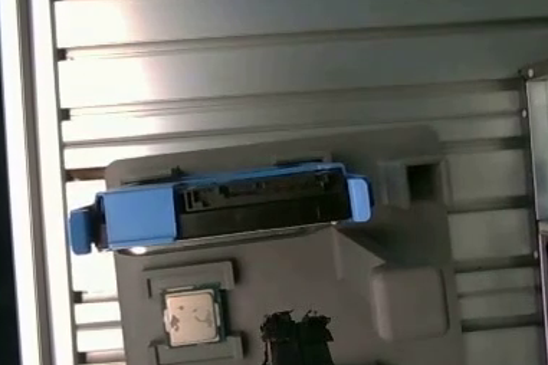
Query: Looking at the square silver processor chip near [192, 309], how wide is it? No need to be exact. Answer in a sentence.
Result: The width of the square silver processor chip near [192, 309] is 3 cm.
